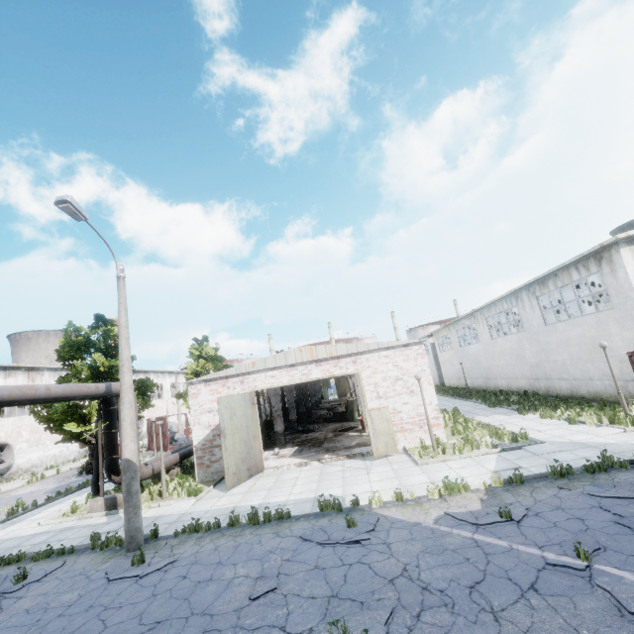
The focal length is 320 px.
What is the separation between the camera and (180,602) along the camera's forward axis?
6453mm

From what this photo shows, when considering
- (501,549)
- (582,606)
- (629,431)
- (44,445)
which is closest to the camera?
(582,606)

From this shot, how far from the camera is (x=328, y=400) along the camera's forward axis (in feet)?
196

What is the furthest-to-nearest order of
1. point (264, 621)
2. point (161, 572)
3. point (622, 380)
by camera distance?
point (622, 380) > point (161, 572) > point (264, 621)

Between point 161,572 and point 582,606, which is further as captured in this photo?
point 161,572

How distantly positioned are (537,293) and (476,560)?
2063 centimetres

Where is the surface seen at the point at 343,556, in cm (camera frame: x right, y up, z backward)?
(59, -536, -711)

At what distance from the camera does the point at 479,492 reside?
912 centimetres

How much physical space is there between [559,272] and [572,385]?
720 centimetres

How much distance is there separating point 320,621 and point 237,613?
5.46 ft

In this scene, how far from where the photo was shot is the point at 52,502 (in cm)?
1709

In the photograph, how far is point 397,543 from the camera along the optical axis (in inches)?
285

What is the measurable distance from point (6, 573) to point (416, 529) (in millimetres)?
11871

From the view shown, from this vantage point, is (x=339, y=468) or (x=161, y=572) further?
(x=339, y=468)

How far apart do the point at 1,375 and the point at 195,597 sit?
3300 cm

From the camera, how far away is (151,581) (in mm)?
7434

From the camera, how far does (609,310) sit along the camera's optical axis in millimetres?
16312

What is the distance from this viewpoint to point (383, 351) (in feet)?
53.8

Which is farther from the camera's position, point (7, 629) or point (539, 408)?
point (539, 408)

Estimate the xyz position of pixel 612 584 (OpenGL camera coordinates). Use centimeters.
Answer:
(458, -415, -491)

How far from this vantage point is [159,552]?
347 inches

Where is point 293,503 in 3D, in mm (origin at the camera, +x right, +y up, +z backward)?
(-793, -6365, -10805)

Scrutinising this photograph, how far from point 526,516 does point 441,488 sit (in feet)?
8.20
